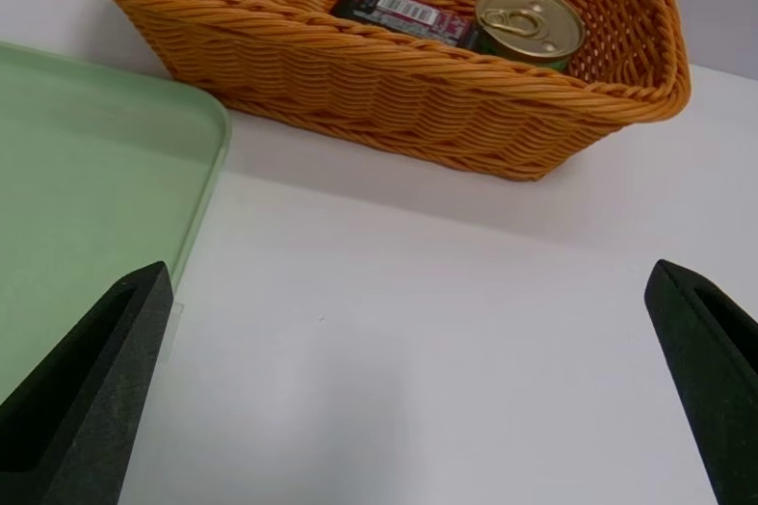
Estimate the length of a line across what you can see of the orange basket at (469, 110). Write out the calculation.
Actual size: about 25.9 cm
Edge pixels: (168, 68), (688, 68)
Size in the image = 688 - 168 = 520 px
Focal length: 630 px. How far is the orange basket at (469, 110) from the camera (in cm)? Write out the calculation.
Distance = focal length * actual size / size in the image = 630 * 25.9 / 520 = 31.4 cm
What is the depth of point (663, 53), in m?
0.30
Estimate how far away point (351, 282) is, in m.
0.30
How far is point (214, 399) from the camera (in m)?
0.26
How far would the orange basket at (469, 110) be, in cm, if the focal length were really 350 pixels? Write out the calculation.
Distance = focal length * actual size / size in the image = 350 * 25.9 / 520 = 17.4 cm
